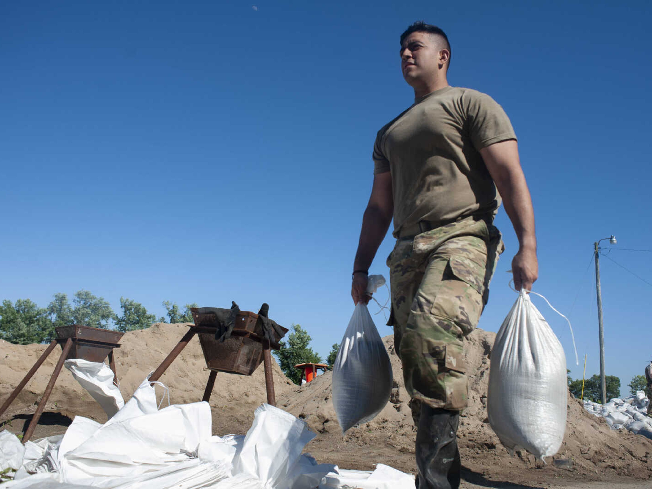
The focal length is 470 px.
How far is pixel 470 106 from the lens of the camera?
2.03m

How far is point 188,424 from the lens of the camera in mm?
2443

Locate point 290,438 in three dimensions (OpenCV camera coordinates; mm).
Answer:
(-169, 922, 2244)

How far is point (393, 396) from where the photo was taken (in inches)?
251

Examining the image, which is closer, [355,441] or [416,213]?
[416,213]

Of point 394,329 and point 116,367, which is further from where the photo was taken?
point 116,367

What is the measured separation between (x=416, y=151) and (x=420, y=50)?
1.72 feet

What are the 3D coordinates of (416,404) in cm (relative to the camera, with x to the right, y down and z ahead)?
(39, 70, 205)

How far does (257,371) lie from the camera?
1014cm

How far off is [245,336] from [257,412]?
1.40m

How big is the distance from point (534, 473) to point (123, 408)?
3869 millimetres

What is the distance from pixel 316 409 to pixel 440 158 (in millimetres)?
4983

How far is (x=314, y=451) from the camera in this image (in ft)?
15.2

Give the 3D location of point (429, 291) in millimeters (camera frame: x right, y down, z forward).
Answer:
(383, 171, 1732)

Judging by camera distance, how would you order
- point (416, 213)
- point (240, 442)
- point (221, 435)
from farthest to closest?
point (221, 435)
point (240, 442)
point (416, 213)

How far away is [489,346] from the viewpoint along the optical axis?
264 inches

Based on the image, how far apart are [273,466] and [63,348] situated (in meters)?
3.41

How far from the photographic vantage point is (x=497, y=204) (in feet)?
6.97

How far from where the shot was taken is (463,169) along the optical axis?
80.2 inches

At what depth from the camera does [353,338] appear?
85.7 inches

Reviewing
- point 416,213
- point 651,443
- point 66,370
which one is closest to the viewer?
point 416,213

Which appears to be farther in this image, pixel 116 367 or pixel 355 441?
pixel 116 367

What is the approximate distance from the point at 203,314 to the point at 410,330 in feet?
8.29
